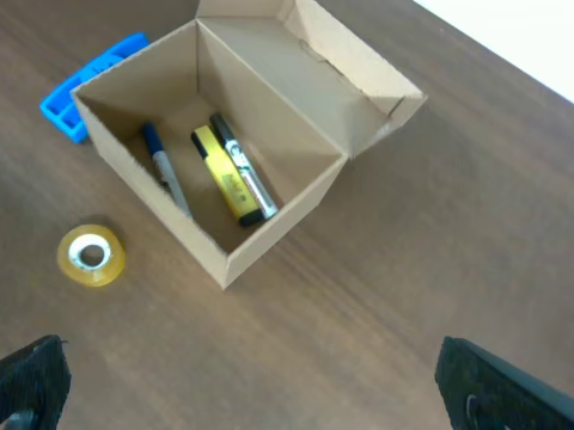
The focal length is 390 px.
**Question:** Say whether the point at (315, 195) sits closer to the lens than the point at (483, 234) does. Write 1 for yes and 0 for no.
**Answer:** 1

**Question:** depth of the point at (279, 400)
In cm, please. Don't use digits.
**Answer:** thirty-four centimetres

**Question:** The point at (447, 300) and the point at (178, 313): which is further from the camera?
**Answer:** the point at (447, 300)

**Question:** I'd like the distance from the camera to the point at (122, 308). In cm, please. Don't use digits.
**Answer:** thirty-four centimetres

**Question:** Depth of the point at (72, 360) from the viewer, in cm? Don't use digits.
**Answer:** thirty-two centimetres

